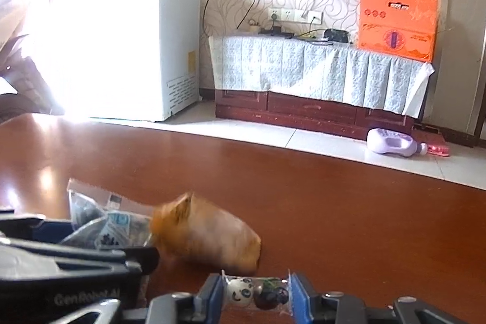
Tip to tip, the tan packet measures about 8.5 cm.
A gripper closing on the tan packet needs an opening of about 4.2 cm.
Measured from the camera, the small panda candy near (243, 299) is 13.5 cm away.
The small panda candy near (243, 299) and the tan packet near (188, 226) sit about 10.3 cm from each other.
